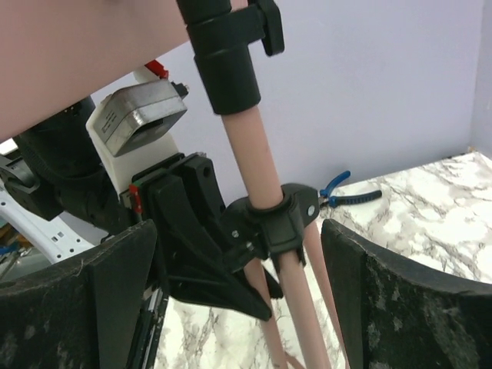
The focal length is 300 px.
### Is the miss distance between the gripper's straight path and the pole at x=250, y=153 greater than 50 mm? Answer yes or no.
no

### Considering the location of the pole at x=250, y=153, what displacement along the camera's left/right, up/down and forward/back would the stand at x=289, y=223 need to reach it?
21 mm to the left / 36 mm up / 13 mm back

